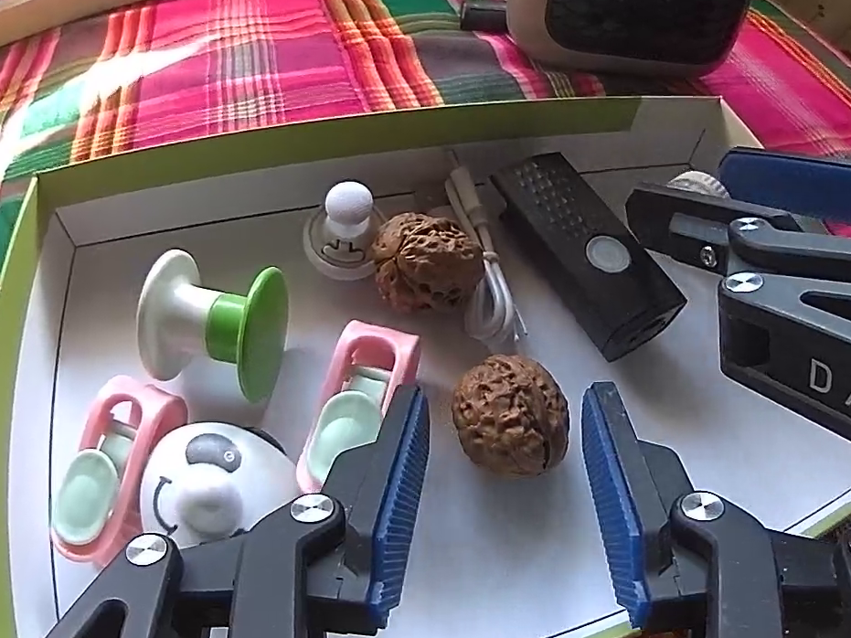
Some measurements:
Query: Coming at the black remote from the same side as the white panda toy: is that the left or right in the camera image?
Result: left
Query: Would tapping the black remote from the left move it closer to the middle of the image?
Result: no
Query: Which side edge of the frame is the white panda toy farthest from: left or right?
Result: right
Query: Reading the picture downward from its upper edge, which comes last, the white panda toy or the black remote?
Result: the white panda toy
